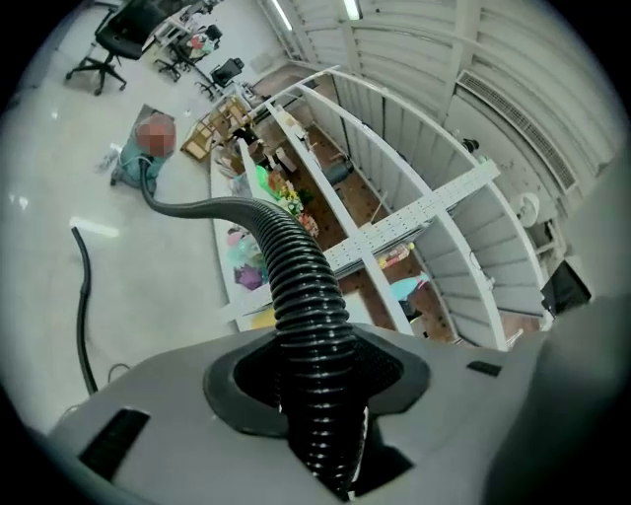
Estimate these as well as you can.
Input: I'd like the distance from the camera to pixel 312,169. (Unit: metres)
Output: 0.833 meters
Input: Calculate the distance from pixel 409,192 to pixel 312,169. (Unit: metres)
Output: 0.601 meters
Input: From where this photo was taken, how far away is pixel 387,252 in metres?
Output: 0.675 meters
Input: What depth does the camera see pixel 405,132 at in metres?
Output: 0.945 meters
Input: Compute the depth of pixel 409,192 in camera coordinates. (Unit: metres)
Output: 0.775 meters
Input: What's the straight distance from pixel 405,132 over to pixel 197,309 in metres?
Output: 2.016 meters
